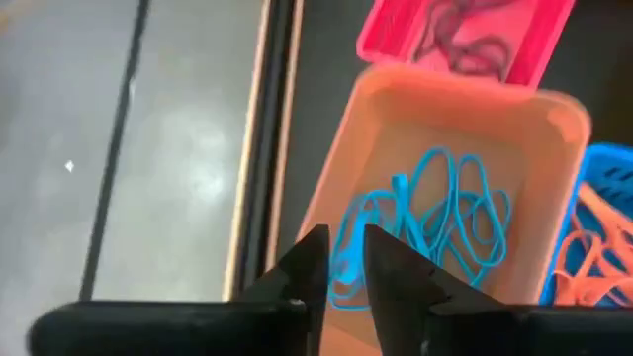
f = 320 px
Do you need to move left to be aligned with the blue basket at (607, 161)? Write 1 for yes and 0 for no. 0
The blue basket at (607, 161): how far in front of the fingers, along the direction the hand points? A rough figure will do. 66 mm
